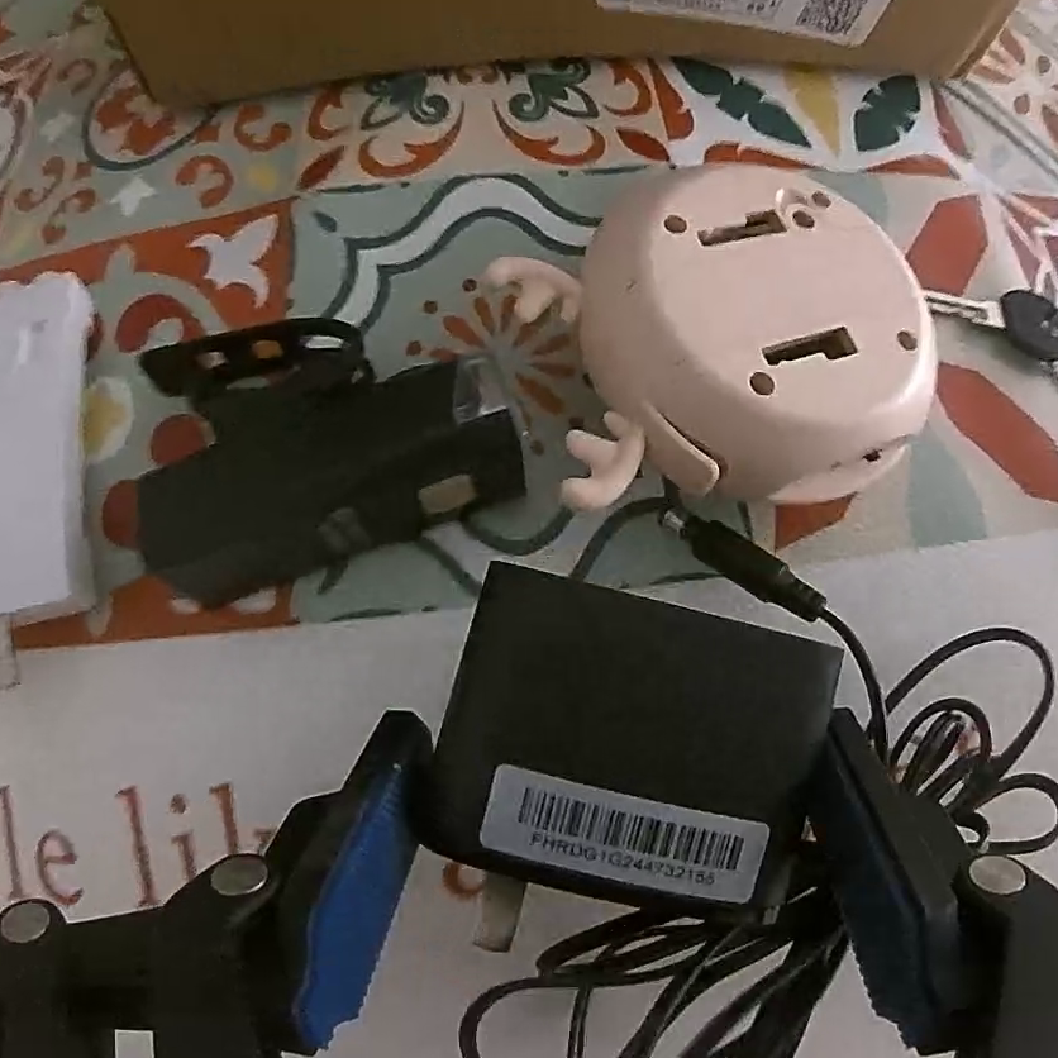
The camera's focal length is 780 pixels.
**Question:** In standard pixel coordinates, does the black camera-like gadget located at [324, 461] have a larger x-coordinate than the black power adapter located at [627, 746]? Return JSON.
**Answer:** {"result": "no"}

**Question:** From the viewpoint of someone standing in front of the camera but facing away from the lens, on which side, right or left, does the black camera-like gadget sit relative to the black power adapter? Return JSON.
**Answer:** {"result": "left"}

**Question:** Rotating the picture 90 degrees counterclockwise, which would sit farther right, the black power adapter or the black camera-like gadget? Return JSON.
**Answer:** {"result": "the black power adapter"}

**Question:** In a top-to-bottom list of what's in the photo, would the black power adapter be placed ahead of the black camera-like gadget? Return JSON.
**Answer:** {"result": "no"}

